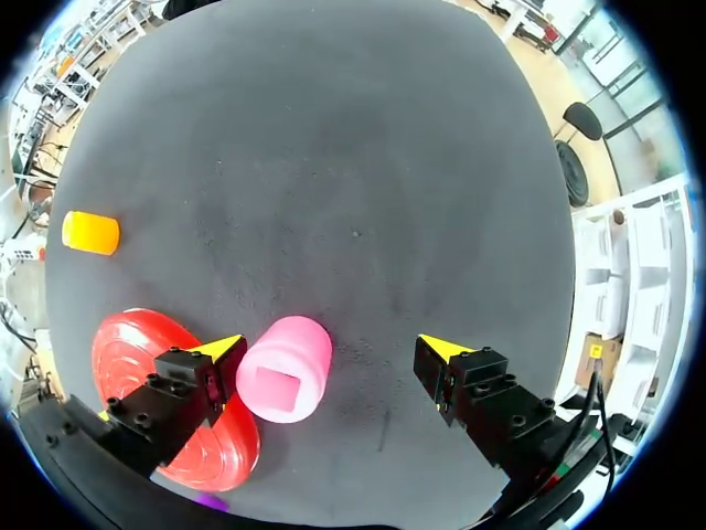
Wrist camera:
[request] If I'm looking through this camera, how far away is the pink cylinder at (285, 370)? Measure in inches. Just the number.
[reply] 2.9
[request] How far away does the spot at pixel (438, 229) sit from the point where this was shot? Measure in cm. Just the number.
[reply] 13.0
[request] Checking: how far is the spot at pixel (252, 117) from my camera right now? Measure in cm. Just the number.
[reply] 13.8
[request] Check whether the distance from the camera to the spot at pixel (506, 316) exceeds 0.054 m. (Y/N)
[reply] Y
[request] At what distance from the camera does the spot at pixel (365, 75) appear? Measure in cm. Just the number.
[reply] 14.1
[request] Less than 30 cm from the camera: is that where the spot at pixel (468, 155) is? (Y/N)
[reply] Y
